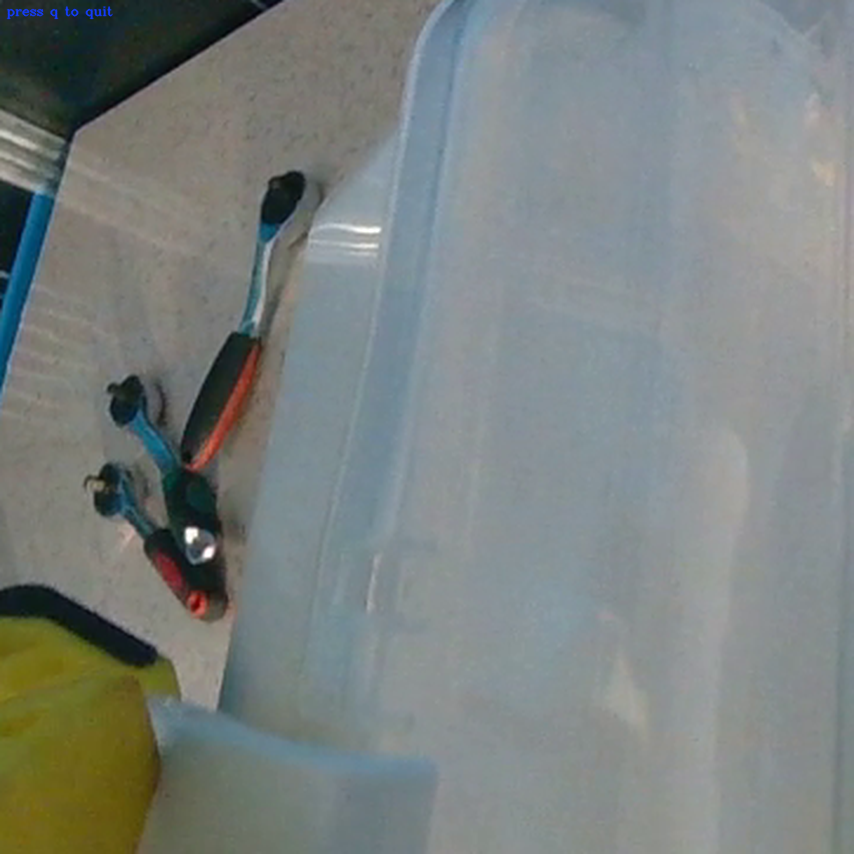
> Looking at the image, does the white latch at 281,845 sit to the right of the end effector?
no
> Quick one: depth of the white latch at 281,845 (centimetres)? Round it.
8 centimeters
